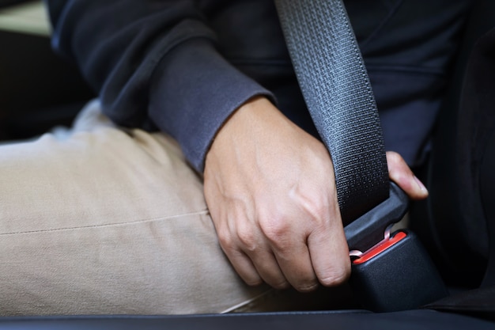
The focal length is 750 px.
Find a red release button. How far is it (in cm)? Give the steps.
Position in the image: (379, 248)
Endpoints: (353, 263), (405, 233)
Size in pixels = sqrt((405 - 353)^2 + (263 - 233)^2) = 60 px
True size: about 3.7 cm
Distance from the camera = focal length * true size / size in pixels = 750 * 3.7 / 60 = 46.2 cm
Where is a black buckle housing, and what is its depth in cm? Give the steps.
Position in the image: (391, 261)
Endpoints: (373, 209), (408, 309)
Size in pixels = sqrt((408 - 373)^2 + (309 - 209)^2) = 106 px
True size: about 6.4 cm
Distance from the camera = focal length * true size / size in pixels = 750 * 6.4 / 106 = 45.3 cm
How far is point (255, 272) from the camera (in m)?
0.491
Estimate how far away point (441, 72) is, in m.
0.551
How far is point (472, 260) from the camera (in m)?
0.501
